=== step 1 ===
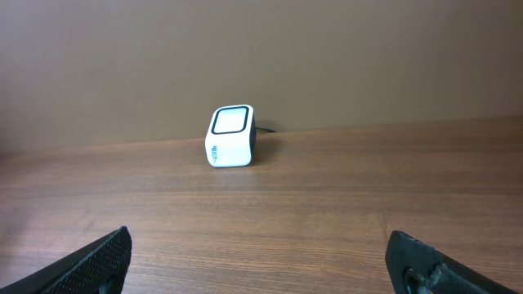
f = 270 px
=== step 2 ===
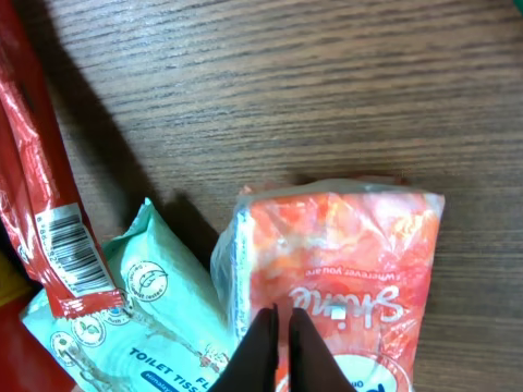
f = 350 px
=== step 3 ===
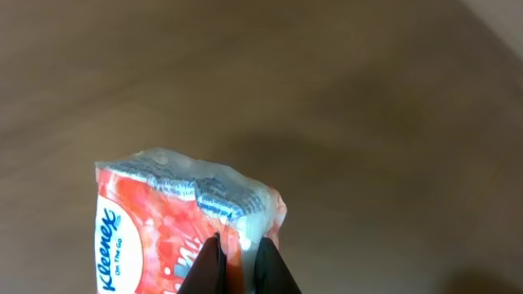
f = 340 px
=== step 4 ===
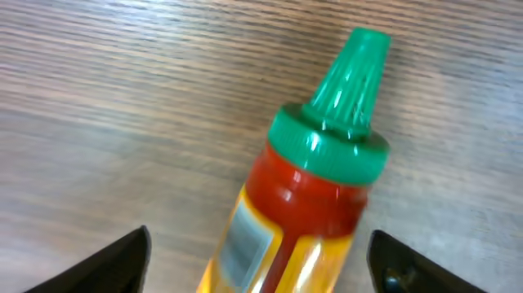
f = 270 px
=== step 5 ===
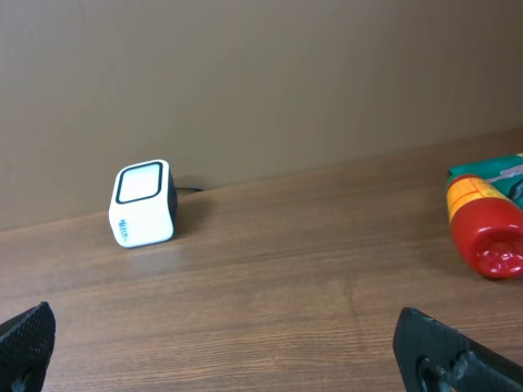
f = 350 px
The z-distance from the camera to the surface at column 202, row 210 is 570 mm.
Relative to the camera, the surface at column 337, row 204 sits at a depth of 511 mm.
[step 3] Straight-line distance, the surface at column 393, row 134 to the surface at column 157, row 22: 200 mm.
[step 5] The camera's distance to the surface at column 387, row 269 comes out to 376 mm.
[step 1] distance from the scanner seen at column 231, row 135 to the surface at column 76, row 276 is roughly 440 mm
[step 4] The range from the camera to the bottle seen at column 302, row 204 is 85 mm.
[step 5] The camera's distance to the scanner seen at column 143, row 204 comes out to 487 mm.
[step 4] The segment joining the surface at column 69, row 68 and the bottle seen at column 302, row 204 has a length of 119 mm.
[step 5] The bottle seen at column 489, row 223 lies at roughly 322 mm from the camera.
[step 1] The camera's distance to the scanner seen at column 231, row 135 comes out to 504 mm.
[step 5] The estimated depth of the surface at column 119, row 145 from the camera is 594 mm.
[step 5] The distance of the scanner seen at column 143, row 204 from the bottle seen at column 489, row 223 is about 398 mm.
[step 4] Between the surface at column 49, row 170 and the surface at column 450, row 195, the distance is 209 mm.
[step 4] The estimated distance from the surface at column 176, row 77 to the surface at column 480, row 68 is 117 mm.
